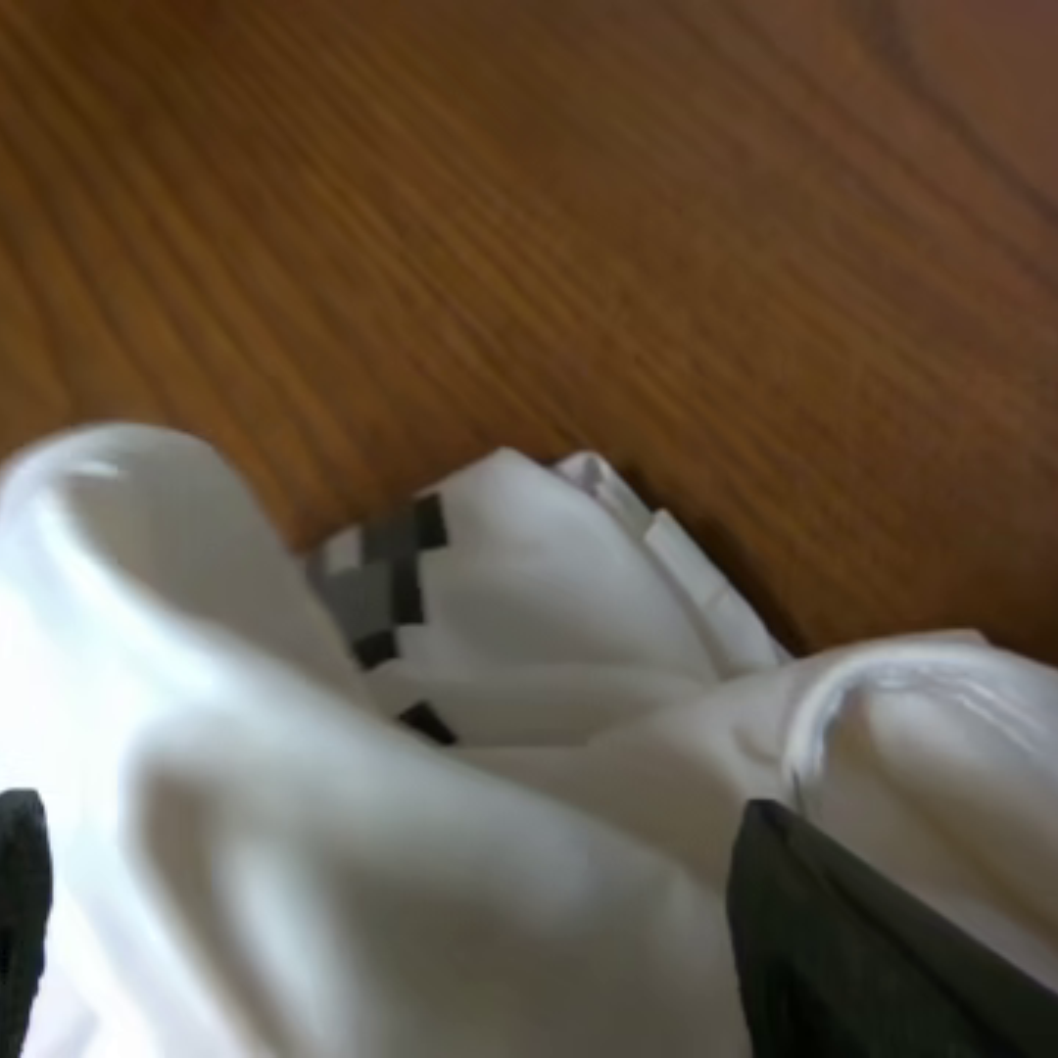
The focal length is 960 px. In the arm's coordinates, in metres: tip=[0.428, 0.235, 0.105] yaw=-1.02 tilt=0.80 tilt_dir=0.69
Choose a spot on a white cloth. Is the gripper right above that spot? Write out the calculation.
White cloth: at (351, 891)
Where the gripper would land: (463, 877)
Error right in the picture ≈ -0.022 m
Error up in the picture ≈ -0.003 m
Picture right, in the arm's axes = (cos(yaw), sin(yaw)) = (cos(-1.02), sin(-1.02)) = (0.523, -0.852)
Picture up, in the arm's axes = (-sin(yaw), cos(yaw)) = (0.852, 0.523)
Move = error right * picture right + error up * picture up = -0.022 * (0.523, -0.852) + (-0.003) * (0.852, 0.523) = (-0.014, 0.017) m
New position = tip + move = (0.428, 0.235) + (-0.014, 0.017) = (0.414, 0.252) m
Length of the move = sqrt((-0.014)^2 + 0.017^2) = 0.022 m
Lined up (within 0.02 m)? 0.022 >= 0.02, so no
